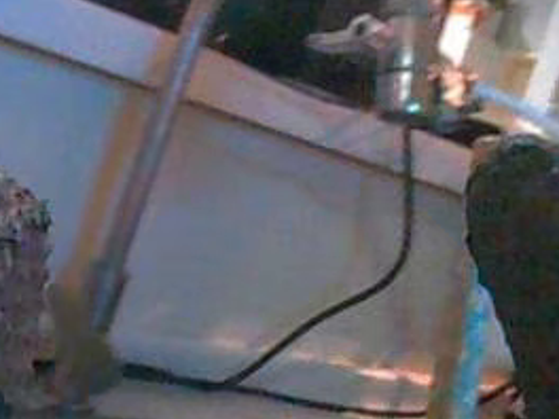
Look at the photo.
Input: Of the curved faucet at pixel (189, 51) and the point at (458, 85), which sits deeper in the scene? Answer in a sentence.
Output: Of the curved faucet at pixel (189, 51) and the point at (458, 85), the one with the larger depth is the curved faucet at pixel (189, 51).
Input: Of the point at (437, 108) and the point at (13, 221), which sits deeper in the scene? Answer in a sentence.
Output: Of the point at (437, 108) and the point at (13, 221), the one with the larger depth is the point at (437, 108).
Input: Of the point at (551, 238) and the point at (197, 326), which sits deeper in the scene? Answer in a sentence.
Output: Of the point at (551, 238) and the point at (197, 326), the one with the larger depth is the point at (197, 326).
Input: Of the point at (248, 159) and the point at (394, 365), which sits deeper in the scene? Answer in a sentence.
Output: Of the point at (248, 159) and the point at (394, 365), the one with the larger depth is the point at (394, 365).
Input: From the point at (458, 85), how far is the point at (437, 108)? Measure in centimeters. Answer in a sentence.
Output: The point at (458, 85) and the point at (437, 108) are 1.4cm apart.
Input: Between the point at (394, 365) and the curved faucet at pixel (189, 51), how far is it? Measure in centimeters. Answer in a sentence.
Output: A string stretched from the curved faucet at pixel (189, 51) to the point at (394, 365) would measure 36.5cm.
Input: how far the point at (551, 238) from the point at (13, 221)
Measure in centimeters. Answer in a sentence.
Output: In the real scene, the point at (551, 238) and the point at (13, 221) are separated by 5.5cm, point to point.
